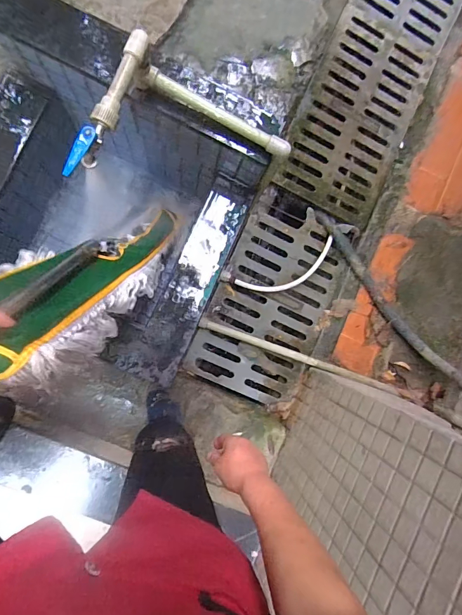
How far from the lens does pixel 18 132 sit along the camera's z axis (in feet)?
2.935

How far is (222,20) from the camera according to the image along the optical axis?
1.204 metres

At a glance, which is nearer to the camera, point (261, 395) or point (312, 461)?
point (312, 461)

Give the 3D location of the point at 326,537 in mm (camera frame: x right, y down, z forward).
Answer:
(207, 499, 833)

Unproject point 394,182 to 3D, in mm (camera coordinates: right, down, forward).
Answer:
(575, -441, 1352)

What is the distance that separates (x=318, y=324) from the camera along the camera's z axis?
4.311ft

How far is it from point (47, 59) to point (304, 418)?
3.680 feet

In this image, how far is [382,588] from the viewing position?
0.637 metres

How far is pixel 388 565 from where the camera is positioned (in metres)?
0.645

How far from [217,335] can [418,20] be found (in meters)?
1.285

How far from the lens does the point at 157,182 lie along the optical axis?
119.1 cm

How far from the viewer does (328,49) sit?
4.314 ft

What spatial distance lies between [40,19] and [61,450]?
0.997 meters

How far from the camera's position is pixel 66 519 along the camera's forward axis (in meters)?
0.987

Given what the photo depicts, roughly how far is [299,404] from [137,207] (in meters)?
0.822

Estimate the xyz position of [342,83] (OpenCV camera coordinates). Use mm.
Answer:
(389, -784, 1341)

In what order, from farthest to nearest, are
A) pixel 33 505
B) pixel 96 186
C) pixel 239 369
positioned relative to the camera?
pixel 239 369
pixel 96 186
pixel 33 505

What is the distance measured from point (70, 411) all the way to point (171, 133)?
849 mm

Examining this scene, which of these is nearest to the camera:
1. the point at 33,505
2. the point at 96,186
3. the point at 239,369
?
the point at 33,505

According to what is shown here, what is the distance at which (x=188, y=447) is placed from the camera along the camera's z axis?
41.58 inches

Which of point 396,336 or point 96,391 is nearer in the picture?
point 96,391

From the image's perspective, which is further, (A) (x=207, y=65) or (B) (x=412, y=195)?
(B) (x=412, y=195)

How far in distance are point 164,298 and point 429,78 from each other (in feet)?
4.185
